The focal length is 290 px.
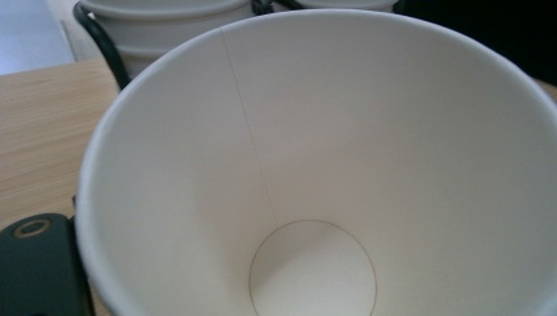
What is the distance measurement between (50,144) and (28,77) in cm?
15.2

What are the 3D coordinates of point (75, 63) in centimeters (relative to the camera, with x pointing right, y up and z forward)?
(-26.6, 12.3, 37.0)

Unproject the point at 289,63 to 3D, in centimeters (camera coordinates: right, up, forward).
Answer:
(0.4, 3.1, 9.5)

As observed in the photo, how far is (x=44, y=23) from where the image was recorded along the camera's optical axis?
1.336 metres

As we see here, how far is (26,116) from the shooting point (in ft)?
0.933

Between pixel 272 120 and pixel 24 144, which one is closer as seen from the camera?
pixel 272 120

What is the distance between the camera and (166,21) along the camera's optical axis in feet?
0.414

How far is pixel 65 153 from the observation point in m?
0.248

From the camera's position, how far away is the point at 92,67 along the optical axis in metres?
0.364

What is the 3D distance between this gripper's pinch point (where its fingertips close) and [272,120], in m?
0.012

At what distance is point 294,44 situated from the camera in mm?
93

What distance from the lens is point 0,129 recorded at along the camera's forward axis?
0.878 feet

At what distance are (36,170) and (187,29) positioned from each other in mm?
199

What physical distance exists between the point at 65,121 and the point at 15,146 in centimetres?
4.5

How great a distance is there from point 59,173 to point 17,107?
5.16 inches

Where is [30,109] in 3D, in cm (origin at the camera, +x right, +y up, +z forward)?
(-25.7, 5.0, 29.3)

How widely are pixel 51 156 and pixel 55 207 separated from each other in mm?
64

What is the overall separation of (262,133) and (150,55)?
0.074 meters

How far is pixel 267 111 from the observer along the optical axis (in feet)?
0.335

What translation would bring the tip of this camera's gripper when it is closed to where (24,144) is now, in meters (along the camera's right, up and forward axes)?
(-0.234, 0.008, 0.148)

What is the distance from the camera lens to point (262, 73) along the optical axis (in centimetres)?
9.7
